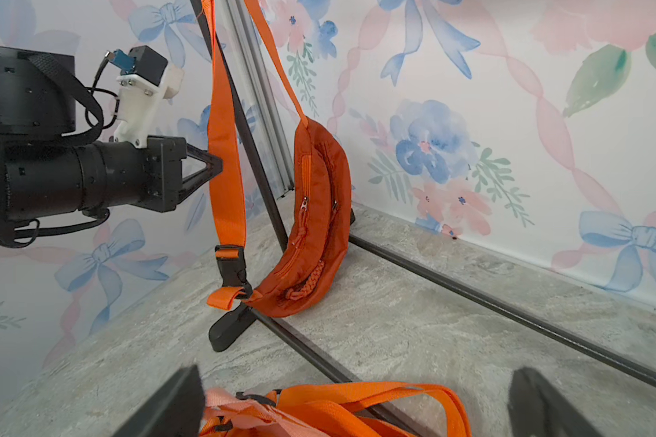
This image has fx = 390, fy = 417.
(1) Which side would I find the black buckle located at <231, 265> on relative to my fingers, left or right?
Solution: left
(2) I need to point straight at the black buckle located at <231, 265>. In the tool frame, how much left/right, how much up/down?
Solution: left: 16.2 cm, down: 22.0 cm
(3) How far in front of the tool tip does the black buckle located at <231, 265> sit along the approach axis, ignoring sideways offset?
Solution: 30.8 cm
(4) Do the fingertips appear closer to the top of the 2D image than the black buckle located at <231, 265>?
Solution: no
